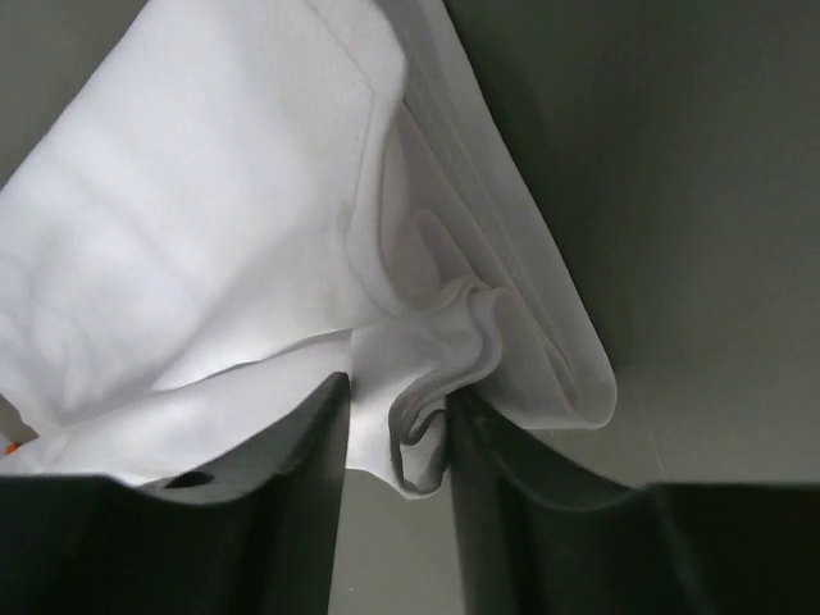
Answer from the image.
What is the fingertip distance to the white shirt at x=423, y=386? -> 2.4 centimeters.
